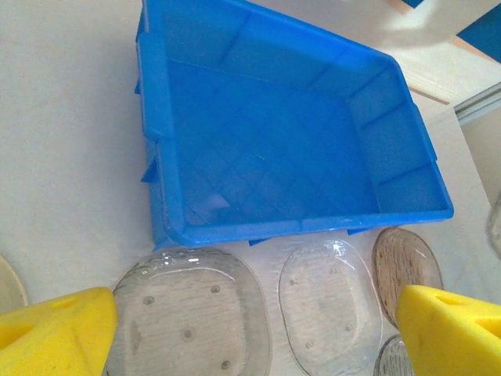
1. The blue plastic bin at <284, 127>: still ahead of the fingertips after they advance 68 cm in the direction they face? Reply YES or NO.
NO
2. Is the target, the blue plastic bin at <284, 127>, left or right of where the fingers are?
right
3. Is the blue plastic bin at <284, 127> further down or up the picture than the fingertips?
up
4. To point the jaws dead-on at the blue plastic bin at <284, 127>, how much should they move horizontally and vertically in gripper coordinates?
4.1 cm right; 3.3 cm down
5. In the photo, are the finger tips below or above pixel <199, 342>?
above
